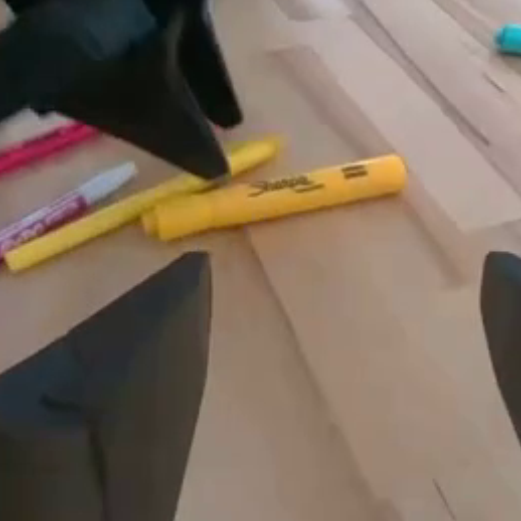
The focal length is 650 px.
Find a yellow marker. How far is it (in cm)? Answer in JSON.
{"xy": [244, 204], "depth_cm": 28.5}
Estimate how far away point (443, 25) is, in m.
0.449
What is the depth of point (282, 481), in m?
0.207
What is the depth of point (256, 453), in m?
0.214
